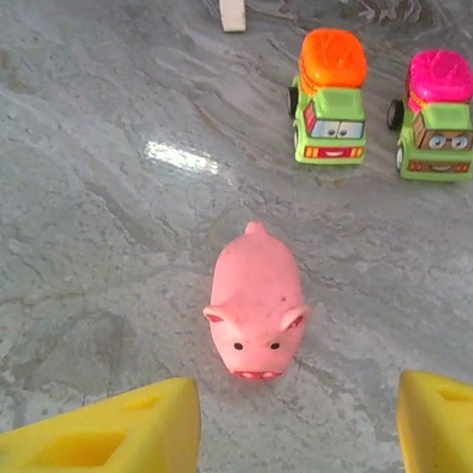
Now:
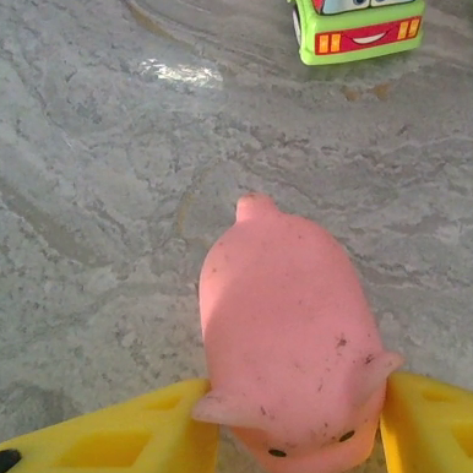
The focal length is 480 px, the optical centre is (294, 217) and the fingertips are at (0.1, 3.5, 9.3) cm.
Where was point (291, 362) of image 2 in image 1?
[256, 301]
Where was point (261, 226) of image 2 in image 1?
[256, 236]
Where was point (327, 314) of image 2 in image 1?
[279, 285]
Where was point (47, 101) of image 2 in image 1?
[141, 155]
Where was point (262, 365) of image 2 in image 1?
[241, 299]
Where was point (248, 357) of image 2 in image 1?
[234, 294]
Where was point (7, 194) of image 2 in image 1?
[109, 202]
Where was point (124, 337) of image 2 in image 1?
[167, 293]
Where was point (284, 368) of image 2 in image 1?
[252, 303]
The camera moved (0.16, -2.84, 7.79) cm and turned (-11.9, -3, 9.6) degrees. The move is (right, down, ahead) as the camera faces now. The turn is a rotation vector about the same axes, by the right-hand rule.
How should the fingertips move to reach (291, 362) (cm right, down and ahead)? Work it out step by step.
In image 1: (256, 301)
Lens distortion: small
With the camera's turn undone = (256, 301) rotated by (11.9, 3, -9.6) degrees = (288, 204)
Shift in y = 204 - 362 = -158 px
Pixels from centre = 204 - 217 = -13 px
Depth = (focal length * move down - pixels from centre * move ahead) / shift = (480 * (-2.84) - (-13) * 7.79) / (-158) = (-1363.2 - (-101.27)) / (-158) = -1261.93 / (-158) = 8.0 cm
Right of the camera = (x - centre x) * depth / focal length = (291 - 294) * 8.0 / 480 = -0.1 cm
Down from the camera = (y - centre y) * depth / focal length = (362 - 217) * 8.0 / 480 = 2.4 cm
Offset = (right, down, depth) - fingertips = (-0.1, 2.4, 8.0) - (0.1, 3.5, 9.3) = (-0.2, -1.1, -1.3) cm
Between the fingers? maybe
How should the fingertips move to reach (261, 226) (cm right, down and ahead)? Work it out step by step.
In image 1: (256, 236)
Lens distortion: small
With the camera's turn undone = (256, 236) rotated by (11.9, 3, -9.6) degrees = (276, 140)
Shift in y = 140 - 226 = -86 px
Pixels from centre = 140 - 217 = -77 px
Depth = (focal length * move down - pixels from centre * move ahead) / shift = (480 * (-2.84) - (-77) * 7.79) / (-86) = (-1363.2 - (-599.83)) / (-86) = -763.37 / (-86) = 8.9 cm
Right of the camera = (x - centre x) * depth / focal length = (261 - 294) * 8.9 / 480 = -0.6 cm
Down from the camera = (y - centre y) * depth / focal length = (226 - 217) * 8.9 / 480 = 0.2 cm
Offset = (right, down, depth) - fingertips = (-0.6, 0.2, 8.9) - (0.1, 3.5, 9.3) = (-0.7, -3.3, -0.4) cm
Between the fingers? no
